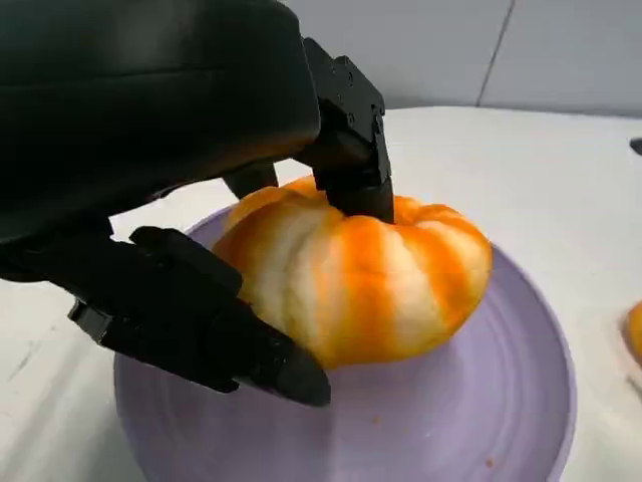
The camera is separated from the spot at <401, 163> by 320 millimetres.
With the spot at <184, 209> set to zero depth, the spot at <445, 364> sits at -88 millimetres.
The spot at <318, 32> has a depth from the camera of 352 millimetres.
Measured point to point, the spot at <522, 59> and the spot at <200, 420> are 394 millimetres apart.
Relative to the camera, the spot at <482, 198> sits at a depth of 288 millimetres.
